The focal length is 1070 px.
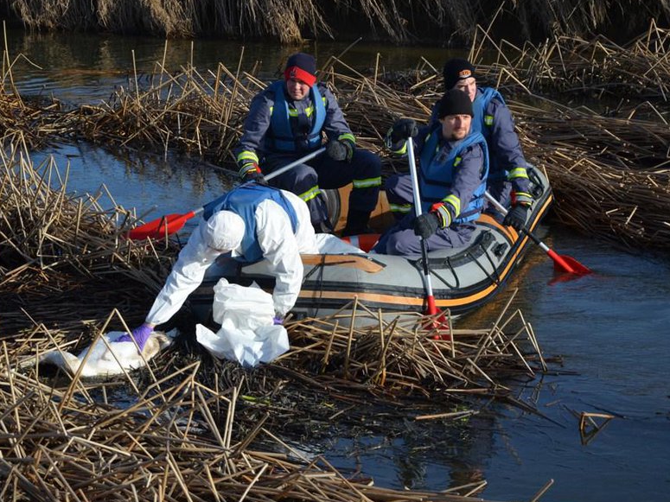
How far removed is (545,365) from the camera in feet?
20.6

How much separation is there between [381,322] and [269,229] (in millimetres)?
812

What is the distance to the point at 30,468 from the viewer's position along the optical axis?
13.0ft

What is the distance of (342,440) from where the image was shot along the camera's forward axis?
5404 millimetres

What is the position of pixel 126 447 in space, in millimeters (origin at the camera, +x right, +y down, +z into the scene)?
(-821, 777, 4201)

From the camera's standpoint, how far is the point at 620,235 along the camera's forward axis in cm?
867

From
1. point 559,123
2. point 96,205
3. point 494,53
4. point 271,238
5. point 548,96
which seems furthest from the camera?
point 494,53

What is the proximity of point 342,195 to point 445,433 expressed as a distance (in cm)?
308

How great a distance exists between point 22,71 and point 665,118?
9.18 m

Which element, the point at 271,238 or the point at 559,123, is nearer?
the point at 271,238

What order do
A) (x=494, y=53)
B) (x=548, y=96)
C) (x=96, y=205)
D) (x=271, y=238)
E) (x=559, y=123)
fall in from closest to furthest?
1. (x=271, y=238)
2. (x=96, y=205)
3. (x=559, y=123)
4. (x=548, y=96)
5. (x=494, y=53)

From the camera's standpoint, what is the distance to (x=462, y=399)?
5842 millimetres

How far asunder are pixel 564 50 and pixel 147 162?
615 cm

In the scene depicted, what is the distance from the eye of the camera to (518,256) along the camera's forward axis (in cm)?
798

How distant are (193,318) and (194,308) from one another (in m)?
0.11

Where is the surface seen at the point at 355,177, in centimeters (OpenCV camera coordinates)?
(16, -56, 818)

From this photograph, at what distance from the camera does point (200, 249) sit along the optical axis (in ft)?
19.4

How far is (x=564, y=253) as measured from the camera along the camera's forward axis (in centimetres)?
858

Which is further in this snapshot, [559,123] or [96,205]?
[559,123]

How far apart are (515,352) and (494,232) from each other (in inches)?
58.7

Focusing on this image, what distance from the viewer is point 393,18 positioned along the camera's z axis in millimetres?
17214

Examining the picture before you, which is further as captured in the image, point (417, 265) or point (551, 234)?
point (551, 234)

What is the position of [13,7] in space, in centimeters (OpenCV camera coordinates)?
(-569, -431, 1878)
